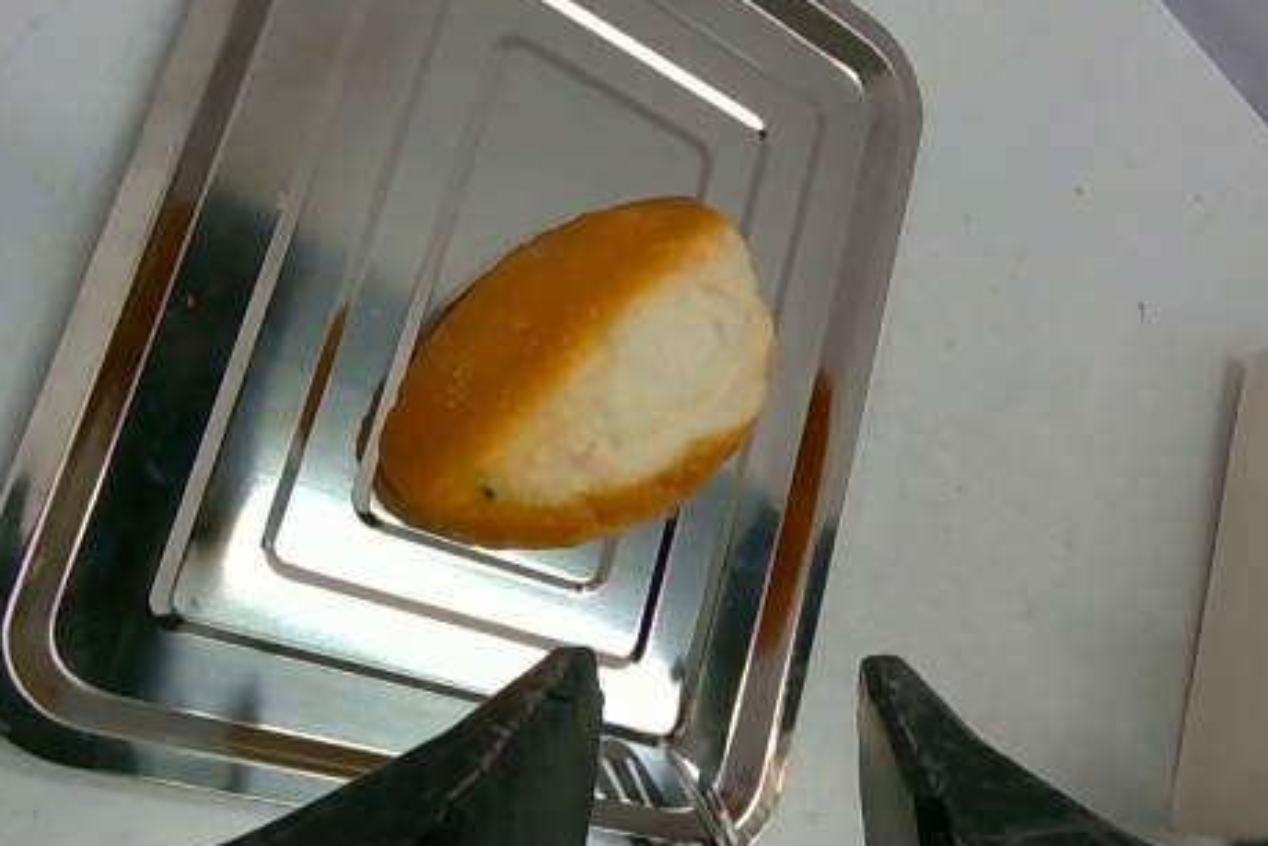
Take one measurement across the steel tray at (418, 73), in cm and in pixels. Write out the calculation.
Real size: about 26.6 cm
Opposite edges: (93, 265), (855, 427)
Size in the image = sqrt((855 - 93)^2 + (427 - 265)^2) = 779 px
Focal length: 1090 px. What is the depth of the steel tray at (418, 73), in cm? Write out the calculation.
Distance = focal length * real size / size in the image = 1090 * 26.6 / 779 = 37.2 cm
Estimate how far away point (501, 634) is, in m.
0.36
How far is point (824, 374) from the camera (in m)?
0.44
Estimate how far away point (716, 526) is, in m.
0.41
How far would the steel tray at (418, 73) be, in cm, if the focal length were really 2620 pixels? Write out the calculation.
Distance = focal length * real size / size in the image = 2620 * 26.6 / 779 = 89.5 cm
